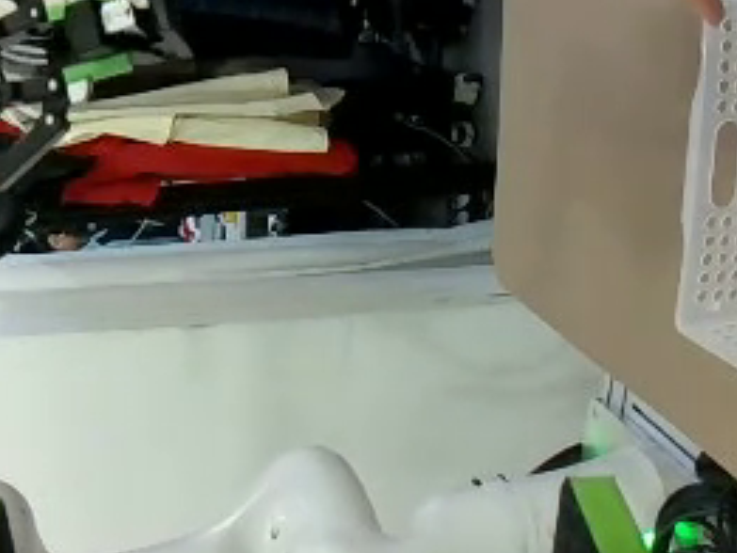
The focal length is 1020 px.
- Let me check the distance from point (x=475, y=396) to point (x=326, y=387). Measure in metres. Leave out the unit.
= 0.34
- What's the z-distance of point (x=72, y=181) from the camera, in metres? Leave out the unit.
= 1.98
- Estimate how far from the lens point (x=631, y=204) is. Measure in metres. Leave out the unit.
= 0.80
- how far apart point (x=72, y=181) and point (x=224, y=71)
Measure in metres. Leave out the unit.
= 0.38
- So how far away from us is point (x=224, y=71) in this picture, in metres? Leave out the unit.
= 1.97
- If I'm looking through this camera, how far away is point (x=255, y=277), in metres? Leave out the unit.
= 2.21
